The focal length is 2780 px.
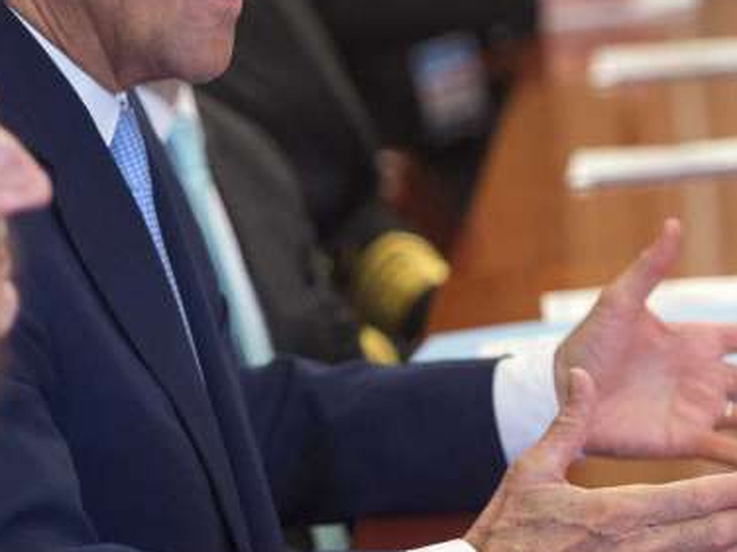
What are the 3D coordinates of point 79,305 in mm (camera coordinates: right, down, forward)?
(-239, 24, 2296)

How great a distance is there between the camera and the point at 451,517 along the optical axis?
271cm

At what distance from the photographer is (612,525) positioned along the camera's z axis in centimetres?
210

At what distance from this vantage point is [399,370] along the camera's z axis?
9.28 ft

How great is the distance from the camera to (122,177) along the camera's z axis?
7.90 ft

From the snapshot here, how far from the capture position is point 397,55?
5.61 meters

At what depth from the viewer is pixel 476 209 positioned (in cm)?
398

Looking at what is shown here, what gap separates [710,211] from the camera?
12.4 ft

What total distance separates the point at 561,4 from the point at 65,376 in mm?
3748

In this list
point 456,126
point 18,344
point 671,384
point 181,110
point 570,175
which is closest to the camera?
point 18,344

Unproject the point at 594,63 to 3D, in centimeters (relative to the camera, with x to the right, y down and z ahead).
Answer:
(43, -40, 529)

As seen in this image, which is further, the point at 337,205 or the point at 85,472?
the point at 337,205

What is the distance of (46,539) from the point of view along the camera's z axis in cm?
211

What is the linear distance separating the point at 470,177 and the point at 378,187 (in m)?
1.20

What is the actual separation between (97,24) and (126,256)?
0.27m

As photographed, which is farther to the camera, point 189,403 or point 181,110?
point 181,110

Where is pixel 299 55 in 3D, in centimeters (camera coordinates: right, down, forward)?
(-11, -34, 433)

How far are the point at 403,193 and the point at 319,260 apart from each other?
3.05ft

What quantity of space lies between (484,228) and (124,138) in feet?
4.37

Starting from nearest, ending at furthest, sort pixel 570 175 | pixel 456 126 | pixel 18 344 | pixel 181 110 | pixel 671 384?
pixel 18 344, pixel 671 384, pixel 181 110, pixel 570 175, pixel 456 126

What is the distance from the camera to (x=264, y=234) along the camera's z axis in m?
3.52

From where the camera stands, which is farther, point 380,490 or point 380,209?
point 380,209

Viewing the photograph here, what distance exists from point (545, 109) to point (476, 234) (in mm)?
1108
